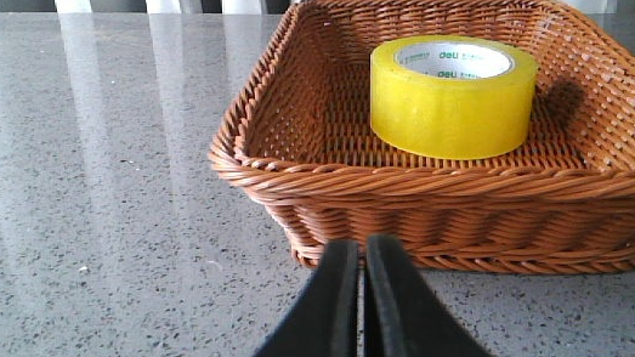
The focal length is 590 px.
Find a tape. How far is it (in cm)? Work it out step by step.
Pixel: (451, 94)
Opposite edges: (370, 97), (532, 97)
Apparent size = 532 - 370 = 162 px
Real size ≈ 10.7 cm
Depth = focal length × real size / apparent size = 590 × 10.7 / 162 = 39.0 cm
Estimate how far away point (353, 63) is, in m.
0.543
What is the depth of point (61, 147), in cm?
42.1
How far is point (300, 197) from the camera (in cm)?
24.9
